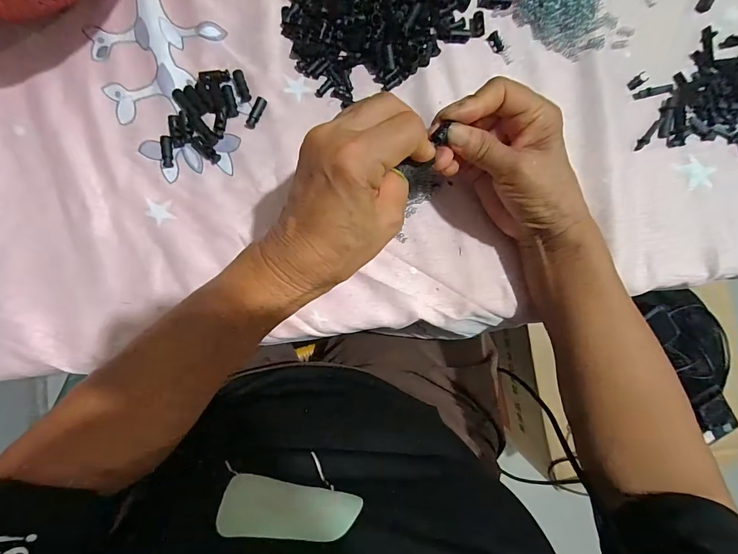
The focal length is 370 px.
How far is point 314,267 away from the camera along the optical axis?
0.214 meters

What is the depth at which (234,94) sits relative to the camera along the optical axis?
313mm

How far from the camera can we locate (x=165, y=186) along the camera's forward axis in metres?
0.309

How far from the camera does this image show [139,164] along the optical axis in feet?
1.008

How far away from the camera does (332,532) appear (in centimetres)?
19.3

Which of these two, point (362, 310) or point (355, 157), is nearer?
point (355, 157)

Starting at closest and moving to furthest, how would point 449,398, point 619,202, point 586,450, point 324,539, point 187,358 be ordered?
1. point 324,539
2. point 187,358
3. point 586,450
4. point 619,202
5. point 449,398

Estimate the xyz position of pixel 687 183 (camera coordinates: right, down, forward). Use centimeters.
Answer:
(28.2, -8.3, 32.8)

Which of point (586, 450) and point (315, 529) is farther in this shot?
point (586, 450)

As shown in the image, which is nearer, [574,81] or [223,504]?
[223,504]

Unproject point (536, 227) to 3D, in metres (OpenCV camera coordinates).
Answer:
(0.124, -0.037, 0.273)

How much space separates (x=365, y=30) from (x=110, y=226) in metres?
0.264

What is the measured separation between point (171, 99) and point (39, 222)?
147mm

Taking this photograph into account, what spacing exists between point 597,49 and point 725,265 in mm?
218

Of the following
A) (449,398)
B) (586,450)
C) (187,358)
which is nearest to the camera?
(187,358)

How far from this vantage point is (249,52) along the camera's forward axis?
315 millimetres

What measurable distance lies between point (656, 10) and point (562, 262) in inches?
10.22

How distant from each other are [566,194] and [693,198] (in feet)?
0.536

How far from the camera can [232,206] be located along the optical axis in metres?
0.312

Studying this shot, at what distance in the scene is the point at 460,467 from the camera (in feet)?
0.978

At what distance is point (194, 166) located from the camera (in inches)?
12.21

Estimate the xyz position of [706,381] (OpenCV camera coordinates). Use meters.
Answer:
(0.473, 0.147, 0.518)
